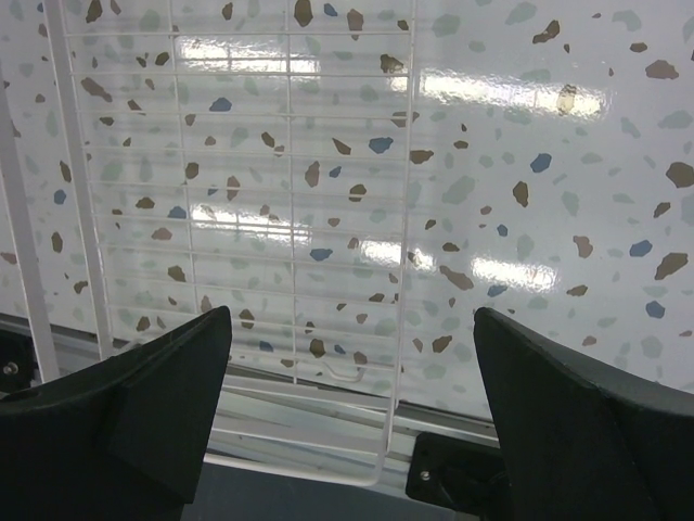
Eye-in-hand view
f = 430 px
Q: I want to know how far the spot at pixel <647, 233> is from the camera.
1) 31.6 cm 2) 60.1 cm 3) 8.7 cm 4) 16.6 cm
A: 1
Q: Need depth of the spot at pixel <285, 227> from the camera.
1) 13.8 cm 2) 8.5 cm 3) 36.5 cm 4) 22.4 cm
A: 3
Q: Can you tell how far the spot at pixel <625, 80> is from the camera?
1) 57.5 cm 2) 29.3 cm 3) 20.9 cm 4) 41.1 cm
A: 2
